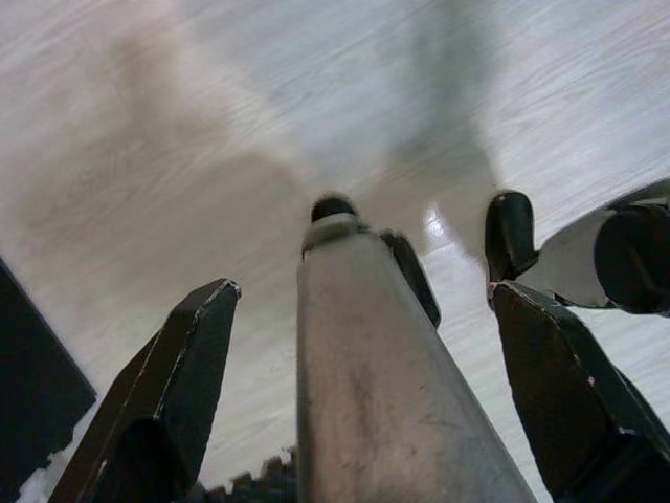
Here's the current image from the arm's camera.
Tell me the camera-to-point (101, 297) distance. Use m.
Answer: 0.636 m
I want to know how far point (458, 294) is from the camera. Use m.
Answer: 0.644 m
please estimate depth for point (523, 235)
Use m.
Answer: 0.584 m
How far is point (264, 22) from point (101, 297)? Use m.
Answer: 0.456 m
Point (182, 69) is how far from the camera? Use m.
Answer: 0.566 m
